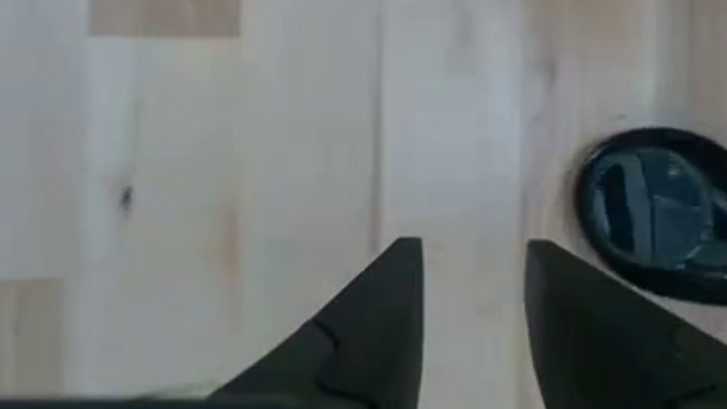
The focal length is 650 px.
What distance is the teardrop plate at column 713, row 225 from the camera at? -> 18.9 cm
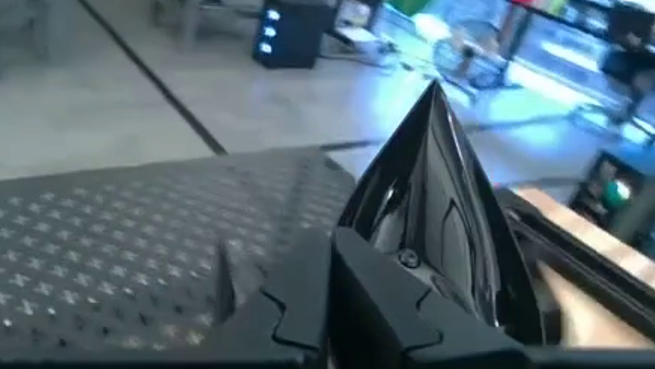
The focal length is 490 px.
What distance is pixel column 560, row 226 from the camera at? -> 69.2 cm
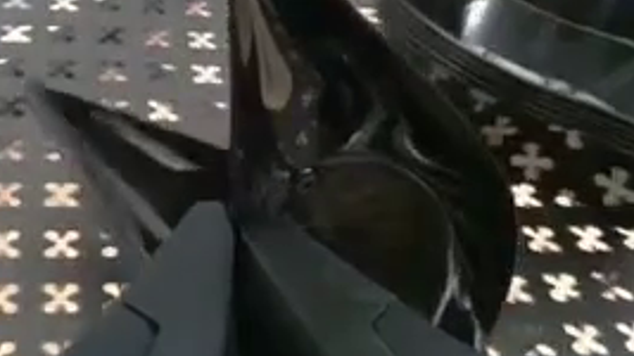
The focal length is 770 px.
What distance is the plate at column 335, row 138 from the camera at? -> 12.2 cm
